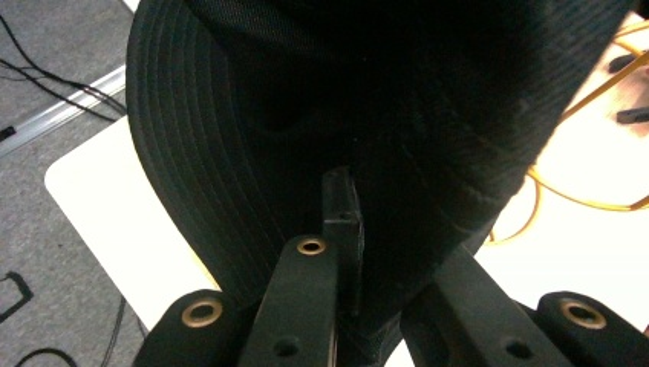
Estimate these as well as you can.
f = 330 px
quick check: point (106,14) or point (597,279) closer to cam?
[A] point (597,279)
[B] point (106,14)
-> A
From where the camera sits, does point (158,289) lie nearer than point (17,113)?
[A] Yes
[B] No
-> A
What's the depth to point (46,288)?
[A] 90 centimetres
[B] 149 centimetres
-> A
Work out how far point (42,28) is from point (17,113).
[A] 74 centimetres
[B] 34 centimetres
-> B
